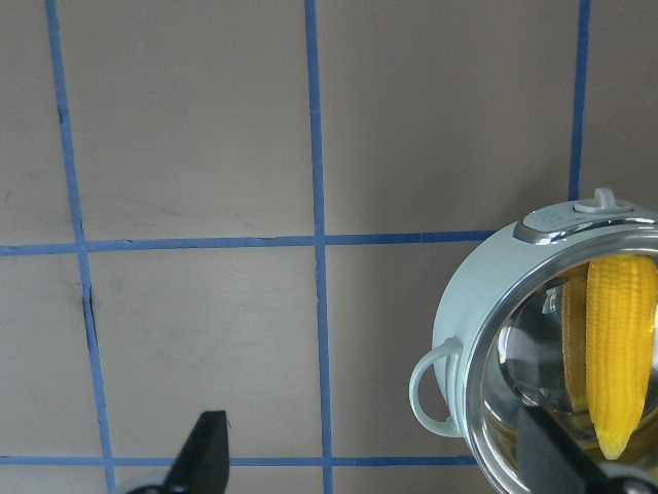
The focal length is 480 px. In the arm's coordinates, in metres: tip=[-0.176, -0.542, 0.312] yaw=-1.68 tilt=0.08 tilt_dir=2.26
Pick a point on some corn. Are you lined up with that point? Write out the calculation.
Corn: pixel (622, 280)
Where the gripper would land: (361, 256)
Error right in the image ≈ 0.201 m
Error up in the image ≈ -0.002 m
Image right, in the arm's axes = (cos(yaw), sin(yaw)) = (cos(-1.68), sin(-1.68)) = (-0.109, -0.994)
Image up, in the arm's axes = (-sin(yaw), cos(yaw)) = (0.994, -0.109)
Move = error right * image right + error up * image up = 0.201 * (-0.109, -0.994) + (-0.002) * (0.994, -0.109) = (-0.024, -0.200) m
Goal = tip + move = (-0.176, -0.542) + (-0.024, -0.200) = (-0.200, -0.742) m
Length of the move = sqrt((-0.024)^2 + (-0.200)^2) = 0.201 m
Lined up (within 0.02 m)? 0.201 >= 0.02, so no
